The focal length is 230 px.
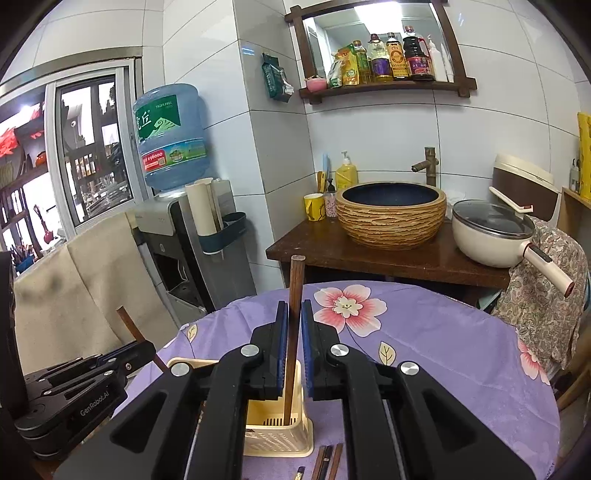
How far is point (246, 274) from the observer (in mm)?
971

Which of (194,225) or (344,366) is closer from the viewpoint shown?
(344,366)

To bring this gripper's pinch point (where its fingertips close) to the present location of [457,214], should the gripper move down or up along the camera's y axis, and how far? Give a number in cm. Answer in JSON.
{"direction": "up", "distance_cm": 12.9}

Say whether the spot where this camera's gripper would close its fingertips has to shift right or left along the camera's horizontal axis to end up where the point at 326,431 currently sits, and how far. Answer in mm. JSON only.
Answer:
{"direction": "right", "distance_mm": 41}

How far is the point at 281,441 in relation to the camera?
0.158 meters

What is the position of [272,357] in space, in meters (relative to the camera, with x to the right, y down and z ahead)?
(-0.009, 0.040, 0.077)

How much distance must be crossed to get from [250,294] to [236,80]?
886 millimetres

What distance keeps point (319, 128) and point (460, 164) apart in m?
0.652

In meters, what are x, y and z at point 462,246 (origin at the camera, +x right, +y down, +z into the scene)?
(0.463, -0.008, 0.503)

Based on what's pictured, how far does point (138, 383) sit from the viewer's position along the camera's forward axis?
12.15 inches

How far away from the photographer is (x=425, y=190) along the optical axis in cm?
71.3

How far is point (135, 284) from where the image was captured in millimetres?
802

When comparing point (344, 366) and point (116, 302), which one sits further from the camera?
point (116, 302)

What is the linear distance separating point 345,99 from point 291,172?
42.2 centimetres

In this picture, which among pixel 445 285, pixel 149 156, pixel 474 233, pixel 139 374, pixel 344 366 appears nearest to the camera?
pixel 344 366

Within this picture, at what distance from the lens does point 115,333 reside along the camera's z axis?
0.701 meters

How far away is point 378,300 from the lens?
0.456m

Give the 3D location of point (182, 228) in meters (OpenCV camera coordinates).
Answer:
(-0.360, -0.064, 0.663)

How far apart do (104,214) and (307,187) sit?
35.80 inches

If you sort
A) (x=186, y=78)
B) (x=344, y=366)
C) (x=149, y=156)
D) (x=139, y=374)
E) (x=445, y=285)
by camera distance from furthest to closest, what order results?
(x=186, y=78), (x=149, y=156), (x=445, y=285), (x=139, y=374), (x=344, y=366)

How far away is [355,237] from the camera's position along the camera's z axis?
678 mm

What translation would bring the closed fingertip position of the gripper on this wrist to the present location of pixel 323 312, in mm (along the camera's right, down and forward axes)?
(56, 93, 322)

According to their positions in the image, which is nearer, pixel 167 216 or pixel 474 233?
pixel 474 233

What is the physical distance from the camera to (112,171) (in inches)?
28.03

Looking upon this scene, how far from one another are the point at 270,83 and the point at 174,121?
36.4 cm

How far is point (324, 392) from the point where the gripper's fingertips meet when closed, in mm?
66

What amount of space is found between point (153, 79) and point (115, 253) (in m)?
0.823
